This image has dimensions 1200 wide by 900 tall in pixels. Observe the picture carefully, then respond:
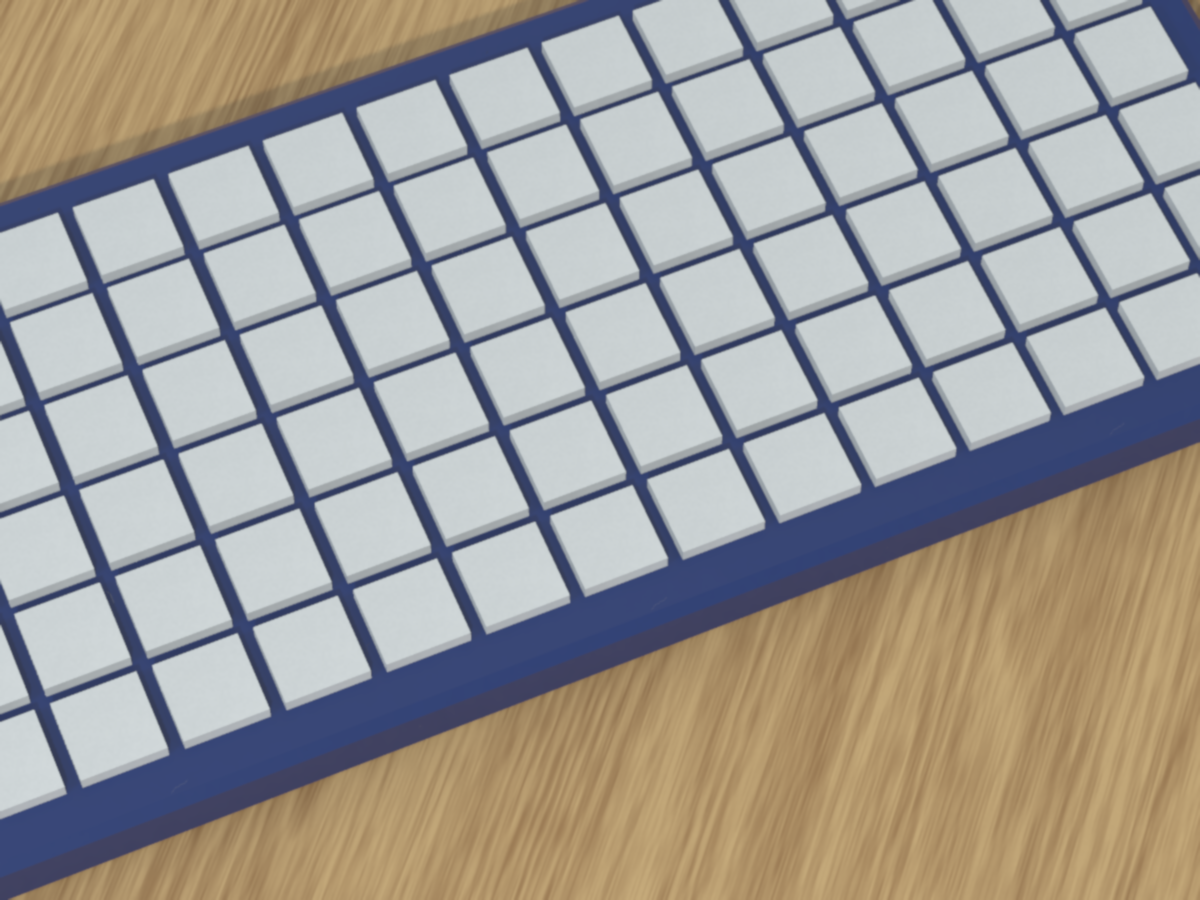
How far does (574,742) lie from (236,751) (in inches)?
2.41

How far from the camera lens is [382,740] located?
731mm

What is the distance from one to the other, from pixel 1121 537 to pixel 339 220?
0.16 metres

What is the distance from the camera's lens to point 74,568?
737 mm

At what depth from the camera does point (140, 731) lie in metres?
0.72

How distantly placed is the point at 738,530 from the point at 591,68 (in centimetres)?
10.3

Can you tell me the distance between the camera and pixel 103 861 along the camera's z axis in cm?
72.6

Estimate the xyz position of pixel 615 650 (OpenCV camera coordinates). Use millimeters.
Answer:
(3, 36, 739)

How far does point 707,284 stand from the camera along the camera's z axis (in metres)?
0.77

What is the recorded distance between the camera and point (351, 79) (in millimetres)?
808

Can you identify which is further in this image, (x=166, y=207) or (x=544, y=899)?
(x=166, y=207)

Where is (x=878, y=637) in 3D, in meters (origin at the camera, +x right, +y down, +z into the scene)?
(0.050, 0.034, 0.750)

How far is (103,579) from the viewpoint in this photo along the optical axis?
2.427 ft

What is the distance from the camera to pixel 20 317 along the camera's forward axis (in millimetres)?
766

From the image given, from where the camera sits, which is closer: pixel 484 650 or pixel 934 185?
pixel 484 650

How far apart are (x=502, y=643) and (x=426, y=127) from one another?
0.11 m

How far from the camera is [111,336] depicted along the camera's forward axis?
764 mm

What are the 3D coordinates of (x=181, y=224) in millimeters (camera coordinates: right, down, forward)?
(-78, -42, 776)

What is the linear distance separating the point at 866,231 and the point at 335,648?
0.13 m

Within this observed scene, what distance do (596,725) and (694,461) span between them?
51 mm
